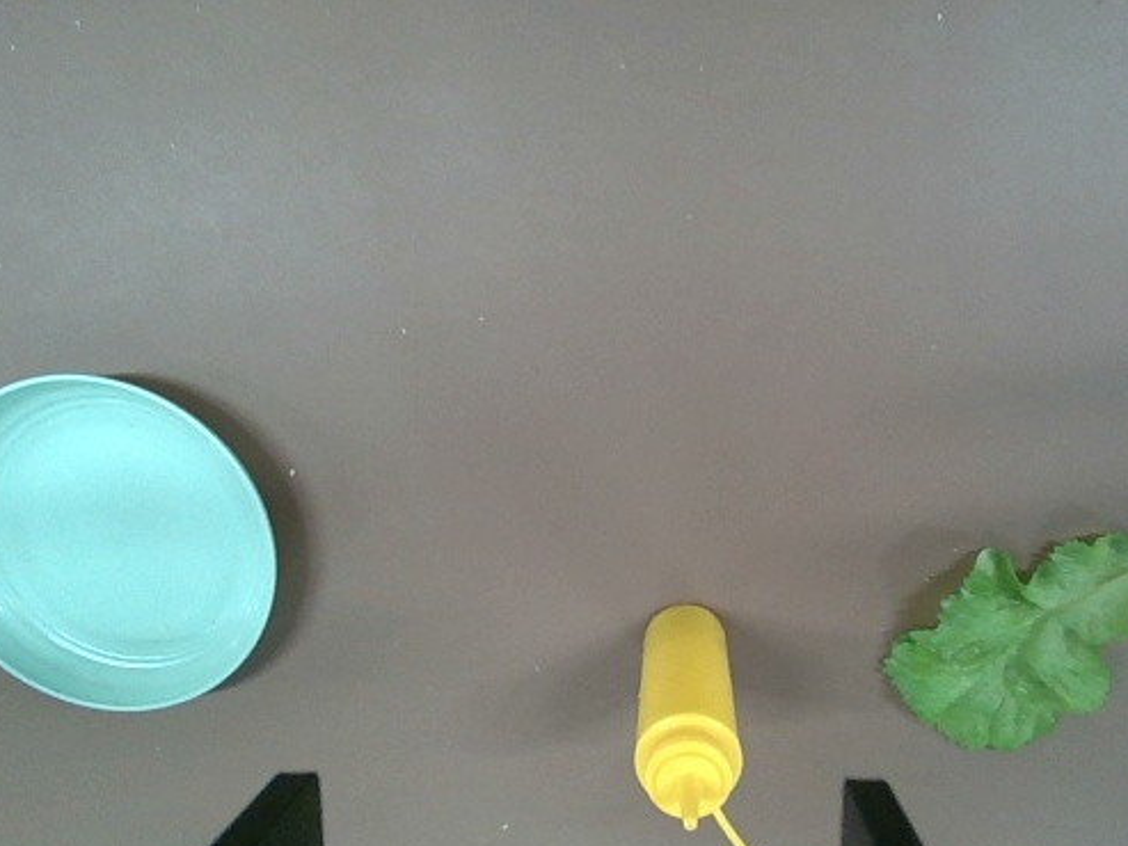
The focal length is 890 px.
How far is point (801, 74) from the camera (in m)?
0.440
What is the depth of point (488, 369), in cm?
48.2
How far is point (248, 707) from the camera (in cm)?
54.0
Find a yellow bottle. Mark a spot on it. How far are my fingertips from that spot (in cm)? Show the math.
Where the fingertips would meet: at (590, 799), depth ~ 16.4 cm
Yellow bottle: at (692, 760), depth ~ 37.4 cm
Ahead = object depth - fingertip depth = 37.4 - 16.4 = 21.0 cm
Right of the fingertips ~ 2.9 cm
Down from the fingertips ~ 6.0 cm
Total distance = sqrt(ahead**2 + right**2 + down**2) = sqrt(21.0**2 + 2.9**2 + 6.0**2) = 22.0 cm
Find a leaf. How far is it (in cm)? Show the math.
Pixel: (1012, 657)
Edges: (972, 565), (1107, 693)
Size in pixels = sqrt((1107 - 972)**2 + (693 - 565)**2) = 186 px
Physical size ~ 10.5 cm
Depth = focal length * physical size / size in pixels = 890 * 10.5 / 186 = 50.2 cm
